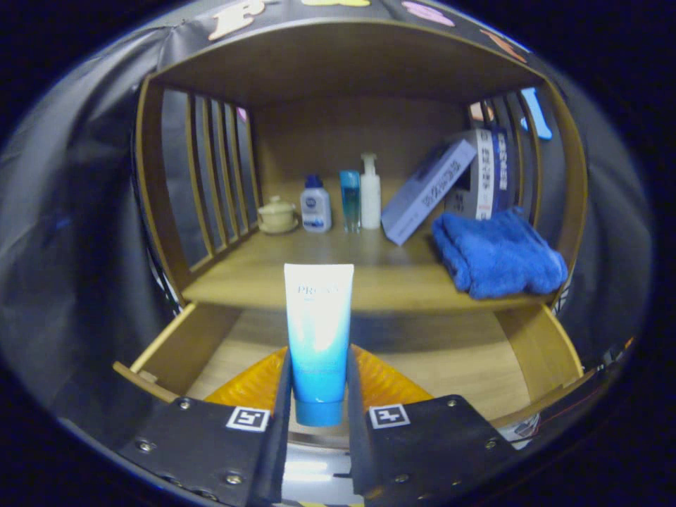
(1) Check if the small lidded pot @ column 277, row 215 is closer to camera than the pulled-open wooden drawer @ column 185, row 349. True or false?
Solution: false
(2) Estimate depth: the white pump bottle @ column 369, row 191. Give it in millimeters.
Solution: Approximately 442 millimeters.
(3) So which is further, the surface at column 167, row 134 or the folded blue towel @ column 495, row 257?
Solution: the surface at column 167, row 134
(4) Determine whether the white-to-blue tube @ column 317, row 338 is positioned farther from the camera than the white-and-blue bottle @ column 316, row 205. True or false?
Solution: false
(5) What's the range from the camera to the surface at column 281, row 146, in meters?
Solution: The camera is 0.462 meters from the surface at column 281, row 146.
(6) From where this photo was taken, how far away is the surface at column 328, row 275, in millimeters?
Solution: Roughly 116 millimeters.
